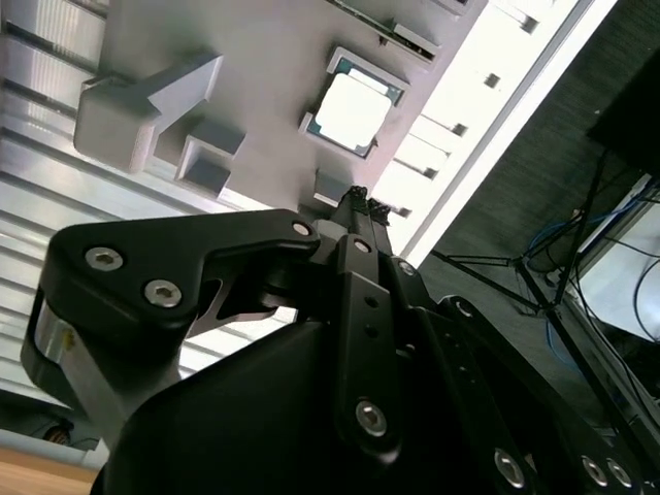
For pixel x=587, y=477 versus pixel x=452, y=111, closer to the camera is pixel x=587, y=477.
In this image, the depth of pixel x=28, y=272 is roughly 39 centimeters.
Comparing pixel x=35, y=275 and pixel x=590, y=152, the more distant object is pixel x=590, y=152.
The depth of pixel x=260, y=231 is 10 centimeters.
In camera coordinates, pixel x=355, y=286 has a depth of 10 centimeters.
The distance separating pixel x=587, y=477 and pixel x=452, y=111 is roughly 27 centimeters.
